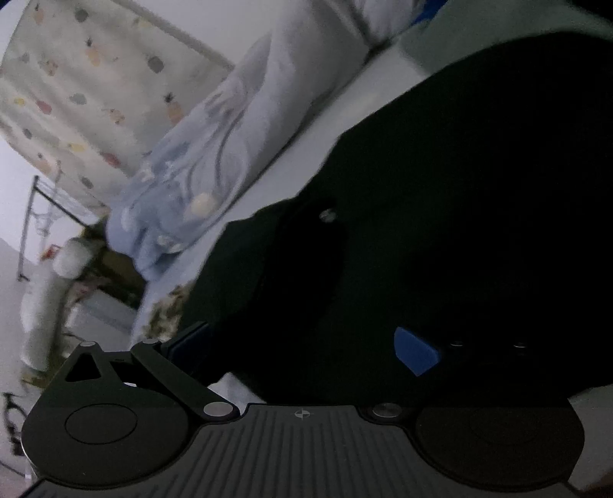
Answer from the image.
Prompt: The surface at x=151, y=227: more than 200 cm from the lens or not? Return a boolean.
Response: false

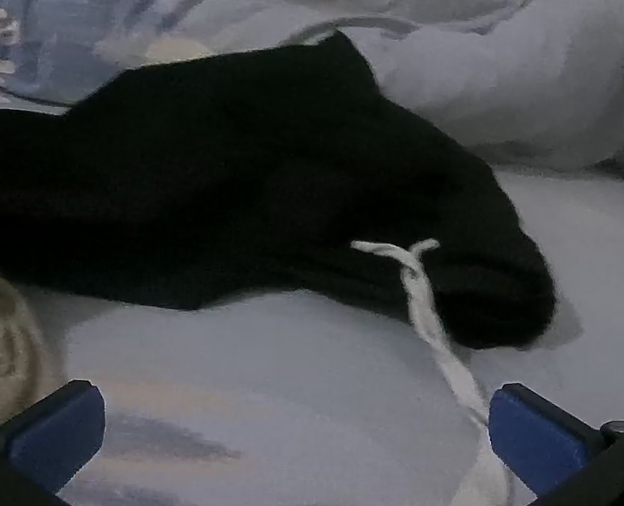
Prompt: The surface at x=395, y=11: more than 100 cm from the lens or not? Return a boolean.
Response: false

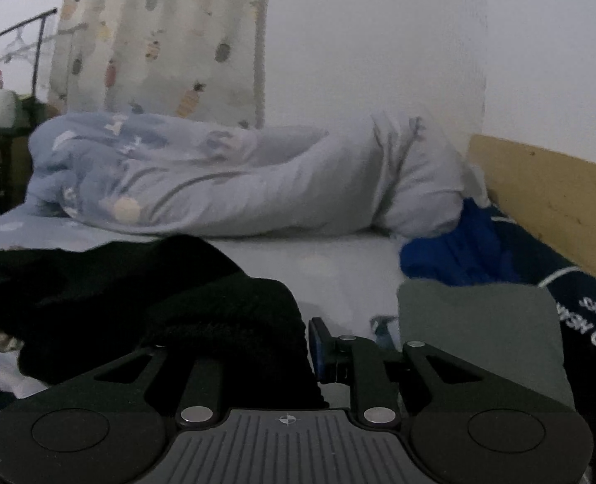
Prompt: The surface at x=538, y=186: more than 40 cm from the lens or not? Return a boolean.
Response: true

